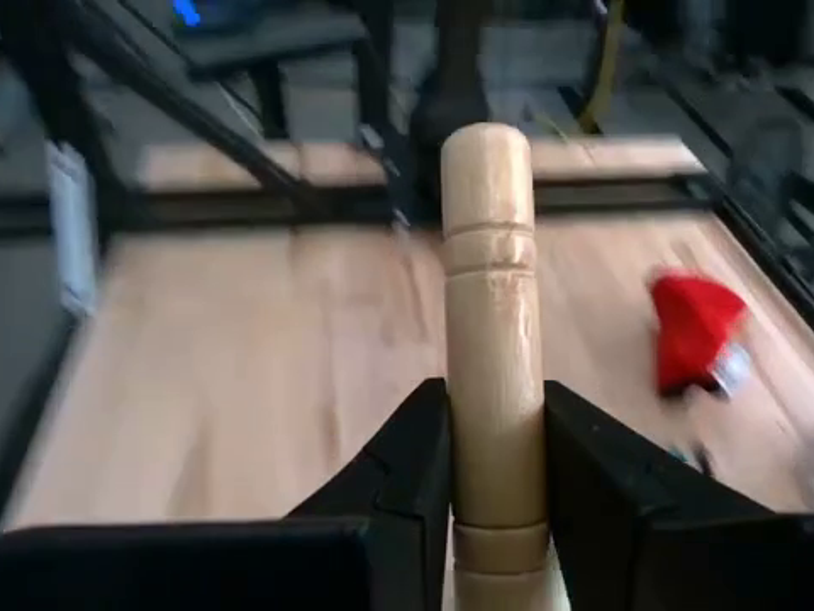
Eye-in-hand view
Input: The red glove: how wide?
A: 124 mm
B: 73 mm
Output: B
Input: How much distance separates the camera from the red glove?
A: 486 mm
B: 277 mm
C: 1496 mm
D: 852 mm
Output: A
